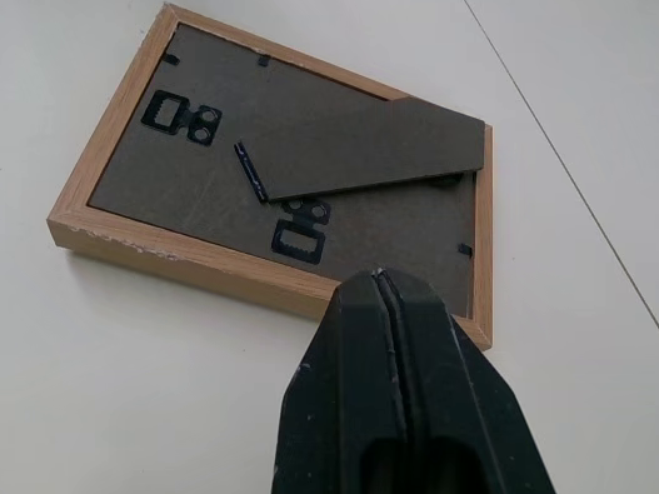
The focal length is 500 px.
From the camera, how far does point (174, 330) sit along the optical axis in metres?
0.161

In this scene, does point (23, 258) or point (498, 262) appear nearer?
point (23, 258)

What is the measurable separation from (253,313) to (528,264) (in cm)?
13.1

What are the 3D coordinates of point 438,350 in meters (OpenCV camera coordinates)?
(0.015, 0.014, 0.067)

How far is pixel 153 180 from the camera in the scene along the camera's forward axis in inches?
6.50

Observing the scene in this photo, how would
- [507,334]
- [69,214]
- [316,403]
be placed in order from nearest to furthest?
[316,403]
[69,214]
[507,334]

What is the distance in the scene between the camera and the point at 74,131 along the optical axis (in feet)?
0.616

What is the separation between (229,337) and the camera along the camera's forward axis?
16.6 centimetres

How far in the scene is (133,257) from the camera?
157 millimetres

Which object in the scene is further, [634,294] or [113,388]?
[634,294]

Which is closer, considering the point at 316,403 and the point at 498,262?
the point at 316,403

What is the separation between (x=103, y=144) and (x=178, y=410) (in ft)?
0.298

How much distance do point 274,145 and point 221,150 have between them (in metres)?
0.020

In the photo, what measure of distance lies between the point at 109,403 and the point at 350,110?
0.148 meters

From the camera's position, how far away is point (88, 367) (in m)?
0.149

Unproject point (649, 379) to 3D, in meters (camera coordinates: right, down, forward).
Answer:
(0.147, 0.061, 0.223)

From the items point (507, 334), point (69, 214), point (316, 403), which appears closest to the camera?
point (316, 403)

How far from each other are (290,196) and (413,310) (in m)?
0.111

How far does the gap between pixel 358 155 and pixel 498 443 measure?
0.499 feet

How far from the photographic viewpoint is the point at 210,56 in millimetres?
201

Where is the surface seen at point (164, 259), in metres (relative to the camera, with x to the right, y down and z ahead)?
(-0.052, 0.004, 0.156)

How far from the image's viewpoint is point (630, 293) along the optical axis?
0.800ft

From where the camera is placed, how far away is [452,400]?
0.198 feet
